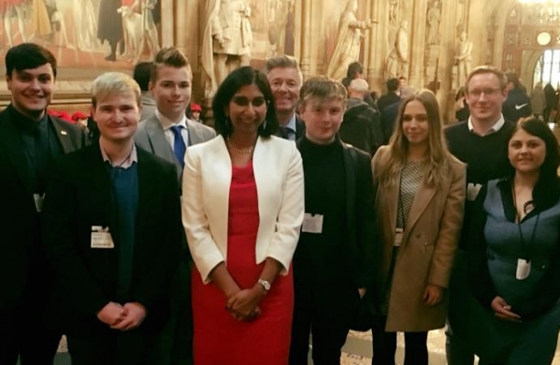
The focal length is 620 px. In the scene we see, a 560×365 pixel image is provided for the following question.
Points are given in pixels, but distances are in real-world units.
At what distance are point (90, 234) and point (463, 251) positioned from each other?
172cm

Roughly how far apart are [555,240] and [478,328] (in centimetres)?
53

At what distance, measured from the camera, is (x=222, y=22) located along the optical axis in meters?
10.5

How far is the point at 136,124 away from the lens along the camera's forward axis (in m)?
2.38

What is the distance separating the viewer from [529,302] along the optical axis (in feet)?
8.64

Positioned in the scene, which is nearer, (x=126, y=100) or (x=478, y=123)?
(x=126, y=100)

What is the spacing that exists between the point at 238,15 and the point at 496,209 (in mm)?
8748

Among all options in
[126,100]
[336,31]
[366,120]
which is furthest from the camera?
[336,31]

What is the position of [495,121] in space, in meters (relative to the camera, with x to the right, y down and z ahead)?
(1.09, -0.31, 3.18)

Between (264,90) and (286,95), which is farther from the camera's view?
(286,95)

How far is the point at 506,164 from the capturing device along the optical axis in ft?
9.29

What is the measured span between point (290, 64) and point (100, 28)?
597 centimetres

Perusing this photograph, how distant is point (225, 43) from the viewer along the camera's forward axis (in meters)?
10.5

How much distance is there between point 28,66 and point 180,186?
820 mm

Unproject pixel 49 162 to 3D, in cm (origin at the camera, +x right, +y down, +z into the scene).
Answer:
(-92, -8, 243)

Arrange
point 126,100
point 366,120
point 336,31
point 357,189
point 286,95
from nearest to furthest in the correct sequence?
point 126,100 < point 357,189 < point 286,95 < point 366,120 < point 336,31

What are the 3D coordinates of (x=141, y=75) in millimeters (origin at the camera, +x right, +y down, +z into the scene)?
(-795, -615, 3522)

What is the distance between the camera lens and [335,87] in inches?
109

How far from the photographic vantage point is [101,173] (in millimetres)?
2303

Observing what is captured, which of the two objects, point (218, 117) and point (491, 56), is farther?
point (491, 56)

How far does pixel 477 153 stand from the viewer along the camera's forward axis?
3.13 meters

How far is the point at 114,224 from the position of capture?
2.31 metres

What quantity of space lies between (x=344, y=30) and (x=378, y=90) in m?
3.61
